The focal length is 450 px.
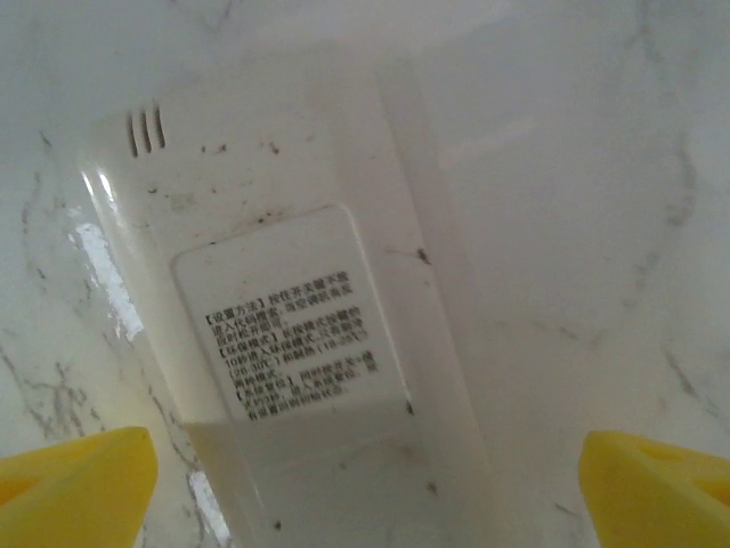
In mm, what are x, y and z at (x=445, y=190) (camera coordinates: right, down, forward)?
(16, -18, 91)

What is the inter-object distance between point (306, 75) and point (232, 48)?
0.02 meters

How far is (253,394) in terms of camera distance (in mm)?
79

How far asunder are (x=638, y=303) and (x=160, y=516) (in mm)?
117

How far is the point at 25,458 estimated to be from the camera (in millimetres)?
75

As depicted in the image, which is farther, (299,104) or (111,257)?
(111,257)

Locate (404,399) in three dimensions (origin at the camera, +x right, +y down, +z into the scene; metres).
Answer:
(0.007, 0.021, 0.079)

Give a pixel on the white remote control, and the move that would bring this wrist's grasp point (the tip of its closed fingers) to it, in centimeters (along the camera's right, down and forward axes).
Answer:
[299, 344], offset (-1.2, -2.5, -1.6)

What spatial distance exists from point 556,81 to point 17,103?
0.11 m

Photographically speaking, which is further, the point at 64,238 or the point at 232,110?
the point at 64,238

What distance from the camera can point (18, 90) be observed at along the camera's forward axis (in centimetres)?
8.7

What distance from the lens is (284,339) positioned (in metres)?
0.08

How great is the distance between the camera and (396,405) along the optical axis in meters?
0.08

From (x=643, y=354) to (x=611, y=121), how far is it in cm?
5.0

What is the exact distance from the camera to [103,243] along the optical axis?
92mm

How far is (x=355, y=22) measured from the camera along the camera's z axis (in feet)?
0.28

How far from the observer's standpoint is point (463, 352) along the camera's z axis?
9.7 cm
